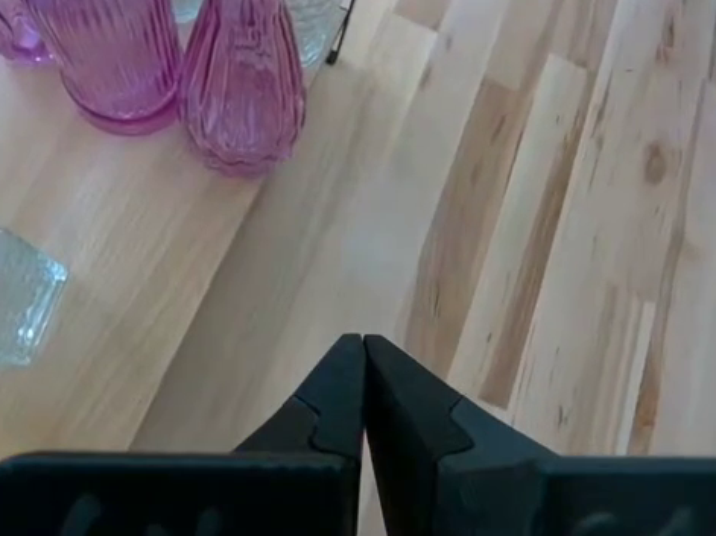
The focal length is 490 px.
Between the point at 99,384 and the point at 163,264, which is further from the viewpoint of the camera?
the point at 163,264

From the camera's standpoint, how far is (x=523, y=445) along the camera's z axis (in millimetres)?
63

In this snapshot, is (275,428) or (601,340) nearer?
(275,428)

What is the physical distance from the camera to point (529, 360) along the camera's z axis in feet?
1.104

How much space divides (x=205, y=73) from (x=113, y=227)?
97 mm

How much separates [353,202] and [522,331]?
0.144 metres

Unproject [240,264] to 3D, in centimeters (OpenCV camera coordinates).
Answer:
(-7.4, -0.2, 30.6)

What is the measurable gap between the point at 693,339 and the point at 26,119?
45.6cm

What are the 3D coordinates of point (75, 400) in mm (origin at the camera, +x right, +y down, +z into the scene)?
(-138, 65, 229)

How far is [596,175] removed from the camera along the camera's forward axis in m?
0.385

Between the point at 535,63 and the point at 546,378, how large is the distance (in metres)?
0.244

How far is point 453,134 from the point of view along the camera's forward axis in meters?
0.366

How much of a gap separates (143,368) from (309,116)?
201 mm

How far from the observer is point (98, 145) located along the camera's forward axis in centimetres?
25.9

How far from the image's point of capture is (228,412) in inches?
11.20

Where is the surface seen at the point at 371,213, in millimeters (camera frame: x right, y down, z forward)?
(9, -37, 336)

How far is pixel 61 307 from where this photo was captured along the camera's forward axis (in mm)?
237

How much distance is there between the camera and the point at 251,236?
313 mm

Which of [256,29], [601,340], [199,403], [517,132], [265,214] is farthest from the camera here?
[517,132]

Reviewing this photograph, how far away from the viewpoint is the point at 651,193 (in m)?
0.393

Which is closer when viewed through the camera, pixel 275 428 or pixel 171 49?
pixel 275 428

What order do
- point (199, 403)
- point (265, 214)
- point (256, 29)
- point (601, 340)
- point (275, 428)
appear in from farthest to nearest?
point (601, 340) > point (265, 214) > point (199, 403) > point (256, 29) > point (275, 428)

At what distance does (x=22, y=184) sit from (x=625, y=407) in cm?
39.6
